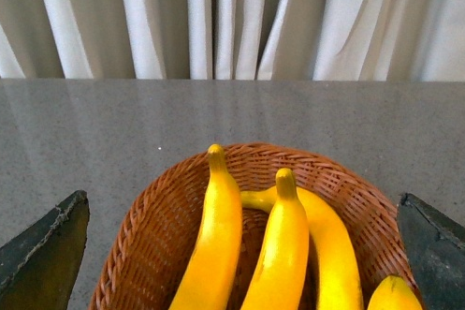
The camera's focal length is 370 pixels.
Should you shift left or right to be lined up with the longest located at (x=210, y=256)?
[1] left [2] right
[1]
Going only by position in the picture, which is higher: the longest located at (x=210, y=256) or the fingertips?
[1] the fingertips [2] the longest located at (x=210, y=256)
[1]
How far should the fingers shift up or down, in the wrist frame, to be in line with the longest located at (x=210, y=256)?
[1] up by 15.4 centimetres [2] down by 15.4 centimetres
[2]
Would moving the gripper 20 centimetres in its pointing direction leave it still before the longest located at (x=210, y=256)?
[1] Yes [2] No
[2]
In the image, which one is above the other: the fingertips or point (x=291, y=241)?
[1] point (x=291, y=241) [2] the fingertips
[2]
